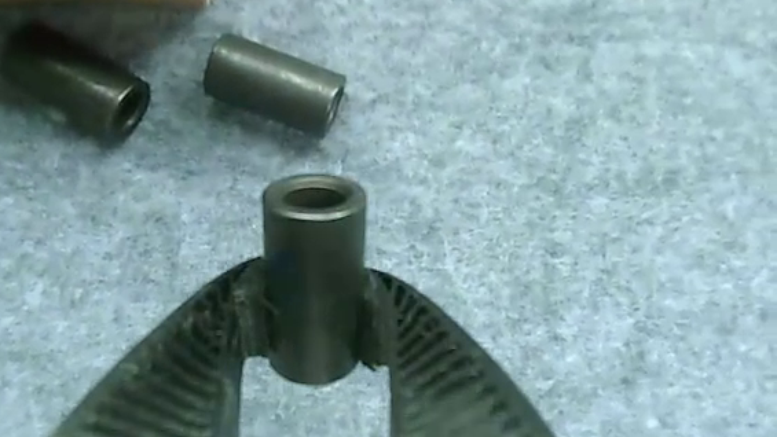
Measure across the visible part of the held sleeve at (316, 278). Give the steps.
Actual size ≈ 1.8 cm
Edge pixels: (264, 278), (365, 278)
Size in pixels = 365 - 264 = 101 px
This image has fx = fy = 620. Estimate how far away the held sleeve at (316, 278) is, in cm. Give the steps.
Distance from the camera = focal length · actual size / size in pixels = 620 · 1.8 / 101 = 11.0 cm
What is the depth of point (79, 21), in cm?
17.5
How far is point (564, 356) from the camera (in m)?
0.17
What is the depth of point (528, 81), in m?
0.17
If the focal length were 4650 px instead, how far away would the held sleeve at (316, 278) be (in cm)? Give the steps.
Distance from the camera = focal length · actual size / size in pixels = 4650 · 1.8 / 101 = 82.9 cm
